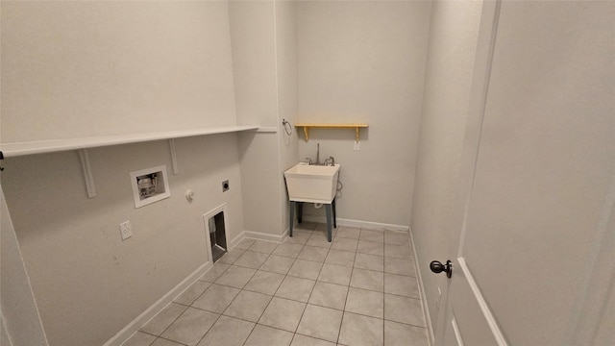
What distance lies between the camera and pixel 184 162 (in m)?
1.96

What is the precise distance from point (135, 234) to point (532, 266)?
193 centimetres

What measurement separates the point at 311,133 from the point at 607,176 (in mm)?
2840

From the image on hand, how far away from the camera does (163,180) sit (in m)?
1.78

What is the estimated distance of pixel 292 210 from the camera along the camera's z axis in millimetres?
2791

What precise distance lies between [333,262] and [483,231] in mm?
1935

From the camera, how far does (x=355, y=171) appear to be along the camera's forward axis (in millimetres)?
3049

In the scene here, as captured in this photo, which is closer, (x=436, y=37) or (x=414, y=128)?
(x=436, y=37)

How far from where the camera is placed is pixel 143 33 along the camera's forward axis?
1569 mm

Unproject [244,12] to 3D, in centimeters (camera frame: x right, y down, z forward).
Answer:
(-60, -153, 232)

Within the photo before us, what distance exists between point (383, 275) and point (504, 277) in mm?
1872

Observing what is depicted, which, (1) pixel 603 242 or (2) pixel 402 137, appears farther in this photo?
(2) pixel 402 137

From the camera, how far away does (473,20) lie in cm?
108

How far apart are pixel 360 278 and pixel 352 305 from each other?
1.15 ft

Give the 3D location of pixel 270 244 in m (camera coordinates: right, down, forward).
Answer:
(-0.42, 0.81, 2.74)

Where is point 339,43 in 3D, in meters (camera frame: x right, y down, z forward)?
(0.37, -1.47, 2.77)

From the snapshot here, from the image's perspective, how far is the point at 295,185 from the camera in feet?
8.79

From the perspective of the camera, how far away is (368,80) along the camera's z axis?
2.77 meters

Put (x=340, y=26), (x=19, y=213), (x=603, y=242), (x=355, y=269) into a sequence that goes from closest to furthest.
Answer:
(x=603, y=242) → (x=19, y=213) → (x=355, y=269) → (x=340, y=26)

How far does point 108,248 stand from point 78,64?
1012 mm

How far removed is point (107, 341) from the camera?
4.79ft

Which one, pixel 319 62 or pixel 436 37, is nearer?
pixel 436 37

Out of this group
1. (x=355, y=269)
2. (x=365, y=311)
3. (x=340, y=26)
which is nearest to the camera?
(x=365, y=311)
